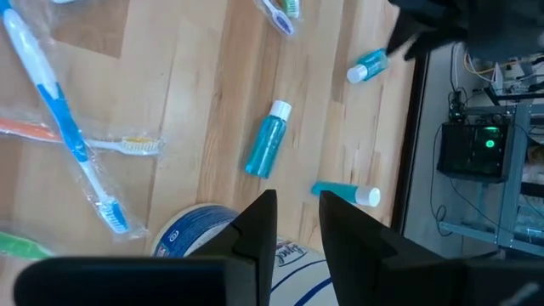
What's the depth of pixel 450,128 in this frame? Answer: 2672 mm
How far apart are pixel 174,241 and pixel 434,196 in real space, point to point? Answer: 3044 mm
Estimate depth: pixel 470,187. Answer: 3012 mm
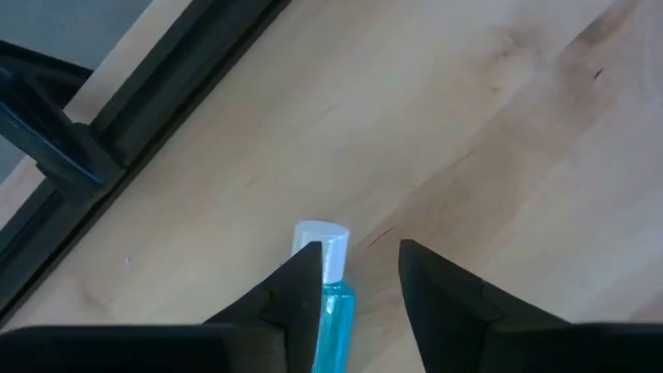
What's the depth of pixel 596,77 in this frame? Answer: 131 mm
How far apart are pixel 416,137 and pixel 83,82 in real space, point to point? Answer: 148 mm
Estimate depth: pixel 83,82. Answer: 147 mm
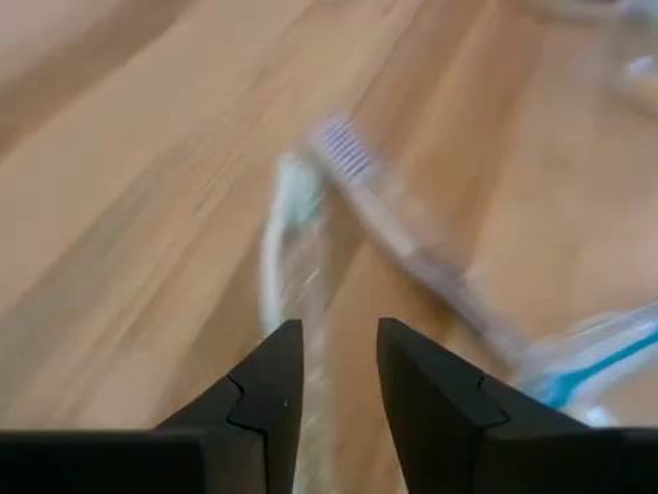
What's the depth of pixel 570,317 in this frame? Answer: 184 mm
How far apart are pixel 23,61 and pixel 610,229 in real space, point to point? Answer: 274 mm
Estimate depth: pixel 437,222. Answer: 191 mm
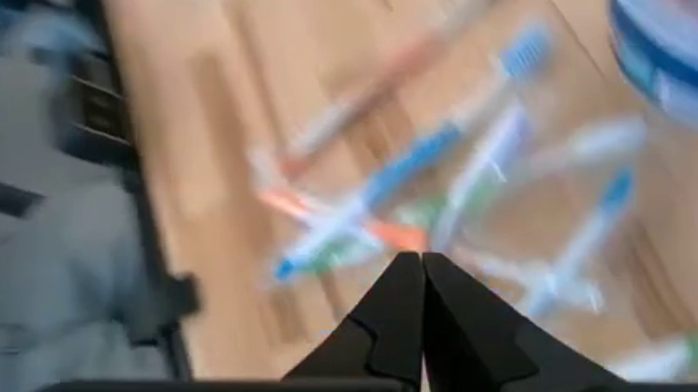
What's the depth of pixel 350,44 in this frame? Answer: 319 mm
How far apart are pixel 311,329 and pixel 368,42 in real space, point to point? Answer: 169 mm
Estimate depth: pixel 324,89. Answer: 319 mm
